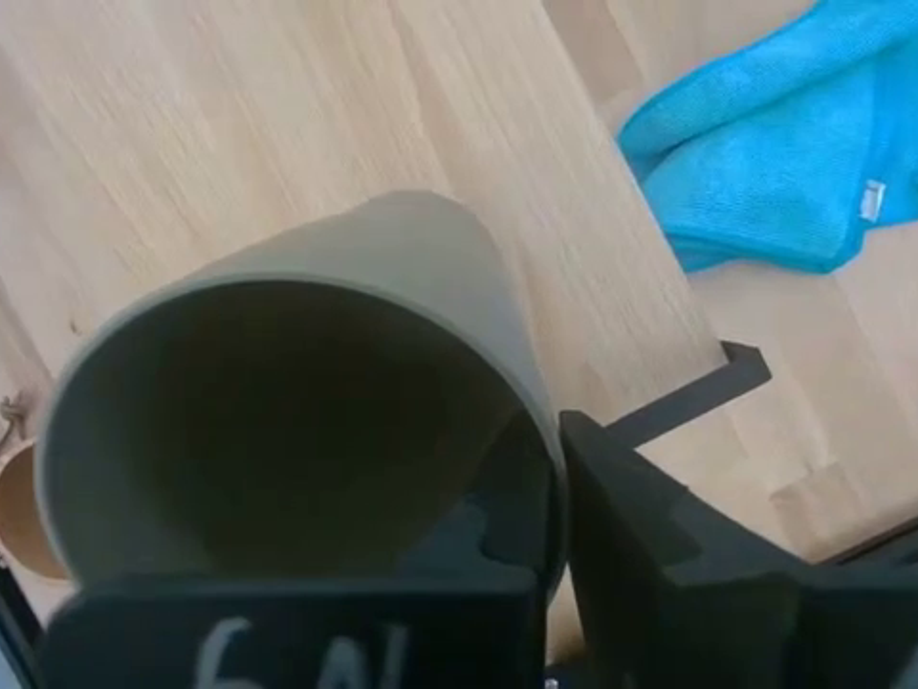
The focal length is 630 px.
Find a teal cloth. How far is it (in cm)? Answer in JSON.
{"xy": [800, 146], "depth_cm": 33.8}
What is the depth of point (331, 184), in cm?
24.7
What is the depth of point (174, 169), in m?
0.250
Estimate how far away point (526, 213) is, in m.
0.242
